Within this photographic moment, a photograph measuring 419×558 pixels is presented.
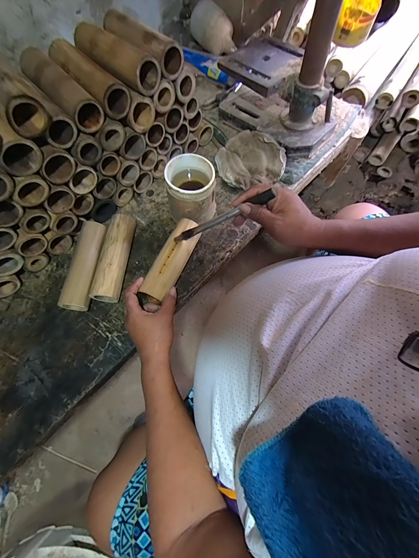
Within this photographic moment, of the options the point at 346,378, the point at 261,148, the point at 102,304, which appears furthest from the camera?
the point at 261,148

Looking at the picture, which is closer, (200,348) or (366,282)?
(366,282)

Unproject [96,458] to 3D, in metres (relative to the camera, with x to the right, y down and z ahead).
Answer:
(-0.391, 0.621, 0.862)

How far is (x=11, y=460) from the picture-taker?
0.410m

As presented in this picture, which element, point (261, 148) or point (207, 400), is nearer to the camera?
point (207, 400)

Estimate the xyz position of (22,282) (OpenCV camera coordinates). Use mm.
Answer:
(-388, 7, 516)

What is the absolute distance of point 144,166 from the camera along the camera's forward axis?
56.1cm

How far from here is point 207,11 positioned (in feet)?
2.297

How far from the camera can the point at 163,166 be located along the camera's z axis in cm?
62.1

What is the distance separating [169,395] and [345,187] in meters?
1.007

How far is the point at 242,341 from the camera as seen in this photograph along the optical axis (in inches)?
12.18

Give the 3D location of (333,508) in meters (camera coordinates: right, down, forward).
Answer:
(0.069, 0.128, 0.138)

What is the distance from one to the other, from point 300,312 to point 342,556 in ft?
0.610

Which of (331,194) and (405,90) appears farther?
(331,194)

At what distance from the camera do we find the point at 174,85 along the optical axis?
0.471 meters

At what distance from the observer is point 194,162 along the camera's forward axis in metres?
0.497

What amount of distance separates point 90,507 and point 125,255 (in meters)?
0.443

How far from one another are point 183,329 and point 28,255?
2.040 ft

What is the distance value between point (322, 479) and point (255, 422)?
101 millimetres

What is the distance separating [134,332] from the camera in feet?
1.370

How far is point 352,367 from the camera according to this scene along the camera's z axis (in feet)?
0.725

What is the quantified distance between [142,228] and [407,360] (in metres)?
0.515

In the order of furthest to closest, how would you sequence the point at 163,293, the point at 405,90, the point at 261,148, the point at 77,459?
1. the point at 77,459
2. the point at 405,90
3. the point at 261,148
4. the point at 163,293
